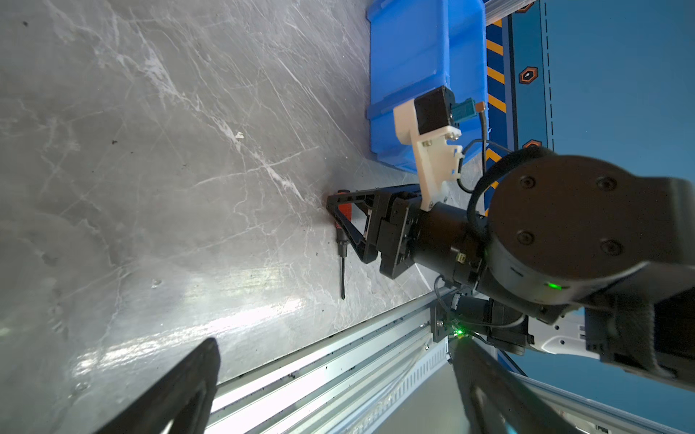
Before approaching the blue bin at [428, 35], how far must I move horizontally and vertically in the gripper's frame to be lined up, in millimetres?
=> Right by 107 millimetres and up by 134 millimetres.
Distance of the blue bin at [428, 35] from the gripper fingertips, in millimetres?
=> About 324 millimetres.
